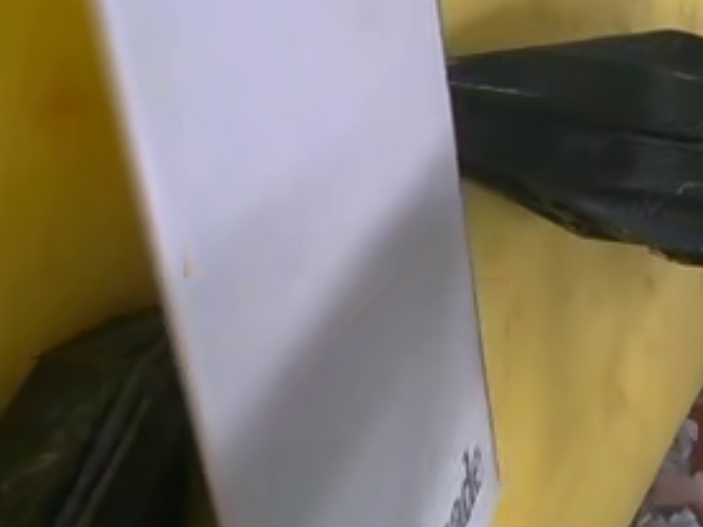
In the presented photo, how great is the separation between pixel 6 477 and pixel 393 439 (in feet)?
0.108

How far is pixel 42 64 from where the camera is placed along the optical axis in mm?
76

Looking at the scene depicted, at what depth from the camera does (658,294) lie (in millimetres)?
241

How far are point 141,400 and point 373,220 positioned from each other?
0.024 m

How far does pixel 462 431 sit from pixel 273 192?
0.049 m

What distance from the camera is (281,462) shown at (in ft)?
0.232

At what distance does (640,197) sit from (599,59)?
0.020 m

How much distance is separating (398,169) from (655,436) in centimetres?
18.1

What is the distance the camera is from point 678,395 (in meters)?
0.278

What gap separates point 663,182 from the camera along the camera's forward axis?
13.4 centimetres

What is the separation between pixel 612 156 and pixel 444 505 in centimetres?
5.3

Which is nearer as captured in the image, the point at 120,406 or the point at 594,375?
the point at 120,406

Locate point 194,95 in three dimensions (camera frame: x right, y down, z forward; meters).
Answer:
(-0.009, -0.010, 0.063)

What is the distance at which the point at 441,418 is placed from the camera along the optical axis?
0.339ft

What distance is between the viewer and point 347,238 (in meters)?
0.080

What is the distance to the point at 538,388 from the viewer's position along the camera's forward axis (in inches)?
6.61

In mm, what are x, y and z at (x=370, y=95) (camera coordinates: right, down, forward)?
(2, -14, 84)

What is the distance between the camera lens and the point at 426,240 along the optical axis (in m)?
0.097

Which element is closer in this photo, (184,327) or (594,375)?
(184,327)

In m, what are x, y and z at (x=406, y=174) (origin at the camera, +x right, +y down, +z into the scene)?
(0.005, -0.008, 0.092)
